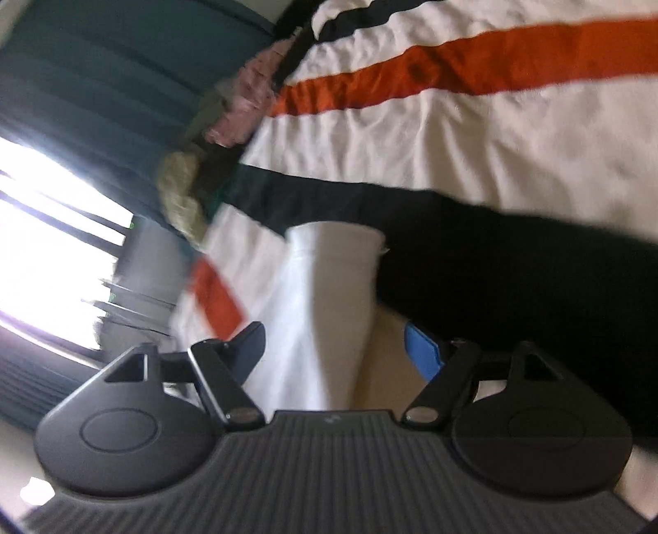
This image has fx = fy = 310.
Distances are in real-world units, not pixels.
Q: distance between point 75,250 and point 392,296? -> 204.3 centimetres
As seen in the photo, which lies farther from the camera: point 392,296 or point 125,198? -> point 125,198
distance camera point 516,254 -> 15.2 centimetres
